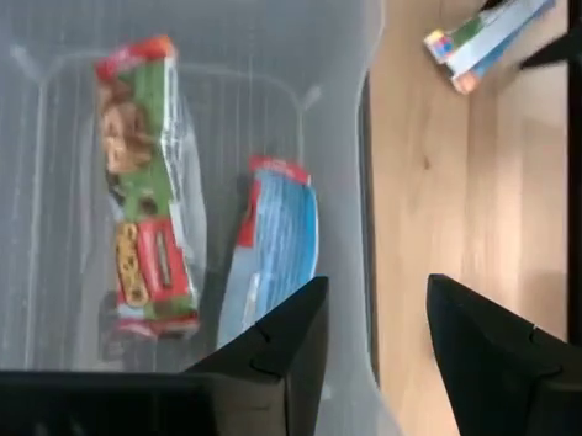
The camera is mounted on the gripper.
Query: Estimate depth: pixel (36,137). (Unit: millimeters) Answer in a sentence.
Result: The camera is separated from pixel (36,137) by 186 millimeters.
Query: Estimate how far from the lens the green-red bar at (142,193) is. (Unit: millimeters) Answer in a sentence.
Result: The camera is separated from the green-red bar at (142,193) by 165 millimeters.
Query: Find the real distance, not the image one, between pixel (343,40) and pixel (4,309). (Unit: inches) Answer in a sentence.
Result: As the crow flies, pixel (343,40) to pixel (4,309) is 8.5 inches.
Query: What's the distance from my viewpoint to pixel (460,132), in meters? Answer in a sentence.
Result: Seen from the camera, pixel (460,132) lies at a depth of 0.251 meters.
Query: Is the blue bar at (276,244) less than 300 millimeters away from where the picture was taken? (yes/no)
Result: yes
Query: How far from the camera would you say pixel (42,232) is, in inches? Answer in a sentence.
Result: The range from the camera to pixel (42,232) is 7.1 inches.
